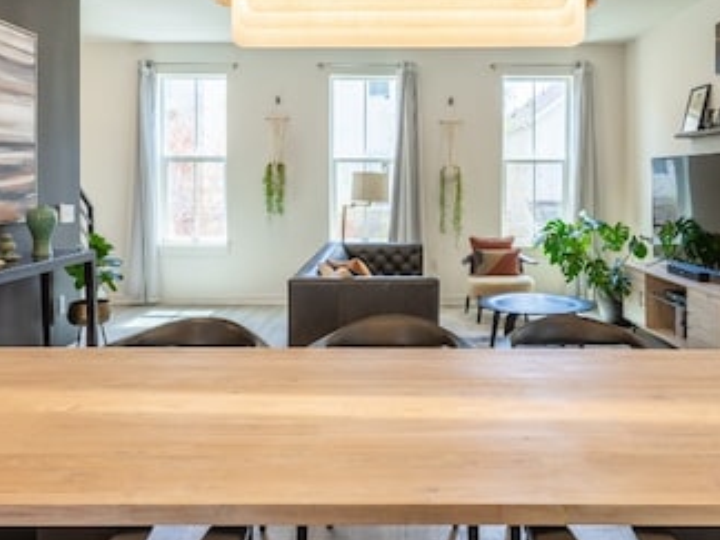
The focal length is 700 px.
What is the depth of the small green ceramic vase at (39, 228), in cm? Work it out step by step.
Edges: (40, 204), (40, 259)
Actual span ≈ 32.4 cm
Span in pixels = 259 − 204 = 55 px
Depth = focal length × actual span / span in pixels = 700 × 32.4 / 55 = 412.4 cm
